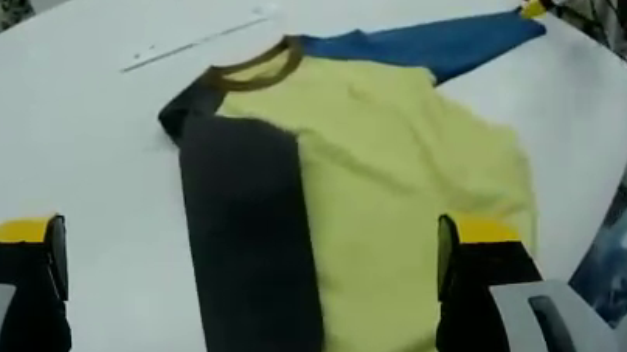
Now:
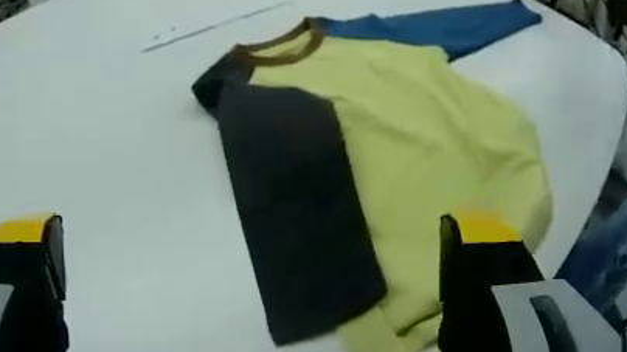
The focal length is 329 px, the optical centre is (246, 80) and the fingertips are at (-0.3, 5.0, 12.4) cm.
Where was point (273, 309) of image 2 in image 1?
[215, 349]
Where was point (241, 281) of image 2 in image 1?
[186, 318]
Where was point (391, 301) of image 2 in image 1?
out of view
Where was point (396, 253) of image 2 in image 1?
[345, 305]
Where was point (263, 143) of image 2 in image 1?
[220, 180]
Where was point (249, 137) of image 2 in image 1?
[207, 172]
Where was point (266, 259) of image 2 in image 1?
[213, 298]
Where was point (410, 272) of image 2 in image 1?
[355, 328]
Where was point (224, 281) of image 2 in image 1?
[171, 320]
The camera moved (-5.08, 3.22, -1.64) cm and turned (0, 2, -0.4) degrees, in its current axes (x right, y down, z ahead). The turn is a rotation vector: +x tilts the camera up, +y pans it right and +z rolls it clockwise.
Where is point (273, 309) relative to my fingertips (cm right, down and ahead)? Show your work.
Match in image 1: (215, 349)
Lens distortion: too large to triangulate
Estimated depth ≈ 19.4 cm
Right of the camera ≈ 2.0 cm
Down from the camera ≈ 16.5 cm
From the fingertips = (right, down, depth) - fingertips = (2.0, 16.5, 19.4) - (-0.3, 5.0, 12.4) = (2.3, 11.5, 7.0) cm
Between the fingers? no
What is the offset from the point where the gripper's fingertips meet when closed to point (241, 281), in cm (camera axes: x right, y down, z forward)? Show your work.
Match in image 1: (186, 318)
Lens distortion: too large to triangulate
Estimated depth ≈ 22.2 cm
Right of the camera ≈ -0.4 cm
Down from the camera ≈ 15.7 cm
From the fingertips = (right, down, depth) - fingertips = (-0.4, 15.7, 22.2) - (-0.3, 5.0, 12.4) = (-0.1, 10.7, 9.8) cm
Between the fingers? no
